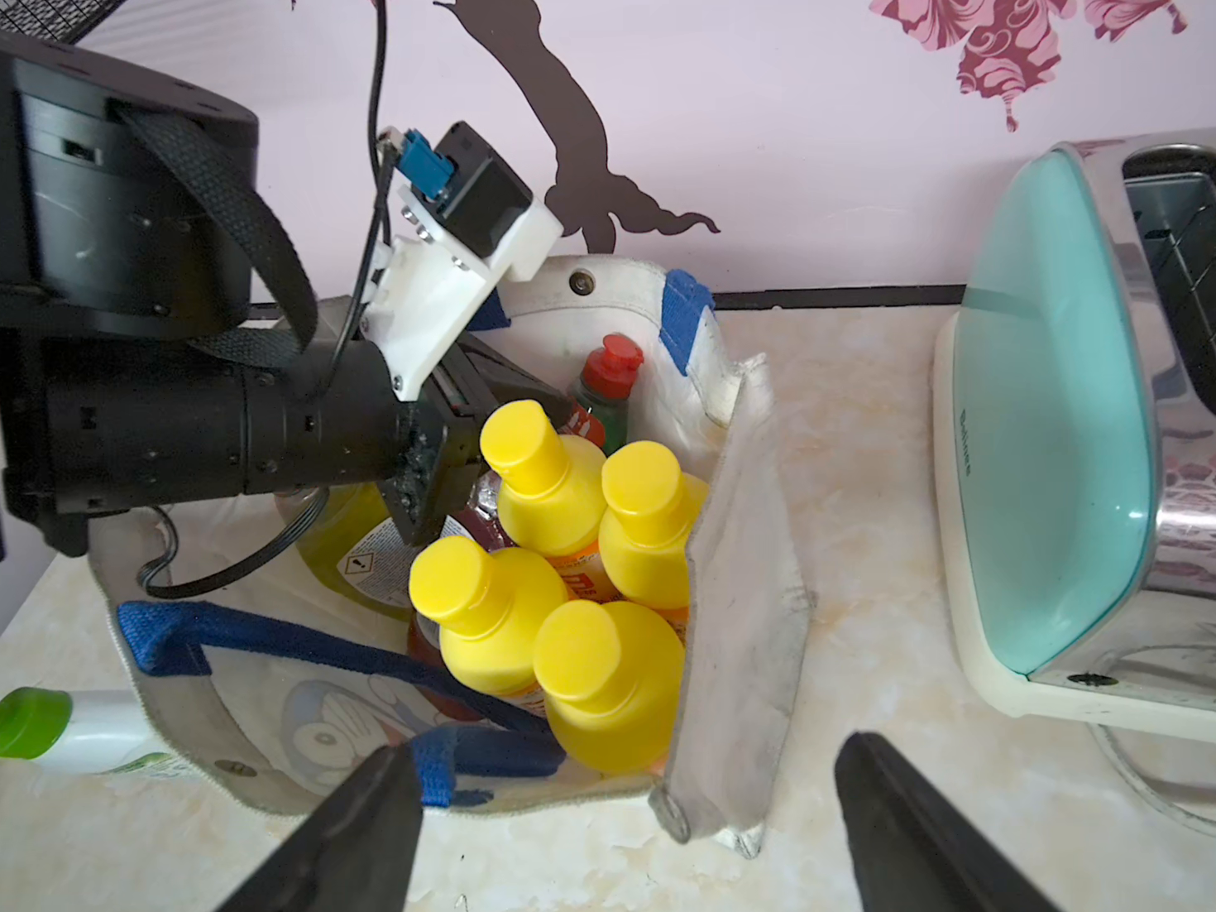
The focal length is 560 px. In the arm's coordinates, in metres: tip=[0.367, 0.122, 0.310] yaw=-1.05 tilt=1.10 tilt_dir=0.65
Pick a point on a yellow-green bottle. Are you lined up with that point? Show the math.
Yellow-green bottle: pixel (608, 652)
Where the gripper would land if lowered straight down: (688, 810)
Error right in the image ~ -0.022 m
Error up in the image ~ 0.037 m
Image right, in the arm's axes = (cos(yaw), sin(yaw)) = (cos(-1.05), sin(-1.05)) = (0.498, -0.867)
Image up, in the arm's axes = (-sin(yaw), cos(yaw)) = (0.867, 0.498)
Move = error right * image right + error up * image up = -0.022 * (0.498, -0.867) + 0.037 * (0.867, 0.498) = (0.021, 0.037) m
New position = tip + move = (0.367, 0.122) + (0.021, 0.037) = (0.388, 0.159) m
Length of the move = sqrt(0.021**2 + 0.037**2) = 0.043 m
Lined up (within 0.02 m)? 0.043 >= 0.02, so no
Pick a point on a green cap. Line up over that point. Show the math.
Green cap: pixel (34, 711)
Where the gripper would land if lowered straight down: (688, 810)
Error right in the image ~ -0.338 m
Error up in the image ~ 0.046 m
Image right, in the arm's axes = (cos(yaw), sin(yaw)) = (cos(-1.05), sin(-1.05)) = (0.498, -0.867)
Image up, in the arm's axes = (-sin(yaw), cos(yaw)) = (0.867, 0.498)
Move = error right * image right + error up * image up = -0.338 * (0.498, -0.867) + 0.046 * (0.867, 0.498) = (-0.128, 0.316) m
New position = tip + move = (0.367, 0.122) + (-0.128, 0.316) = (0.239, 0.438) m
Length of the move = sqrt((-0.128)**2 + 0.316**2) = 0.341 m
Lined up before moving (within 0.02 m)? 0.341 >= 0.02, so no
